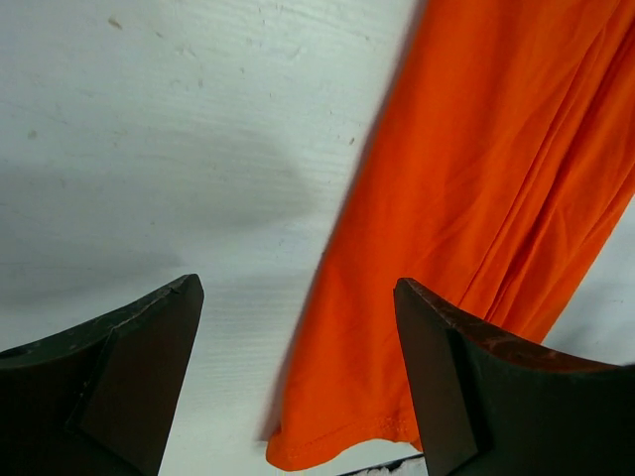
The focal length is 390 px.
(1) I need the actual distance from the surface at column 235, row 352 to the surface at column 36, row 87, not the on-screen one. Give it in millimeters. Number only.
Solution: 138
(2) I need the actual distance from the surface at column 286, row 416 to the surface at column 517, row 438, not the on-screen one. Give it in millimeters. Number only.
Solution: 173
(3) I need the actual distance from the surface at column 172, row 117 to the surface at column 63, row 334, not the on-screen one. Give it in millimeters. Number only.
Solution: 80
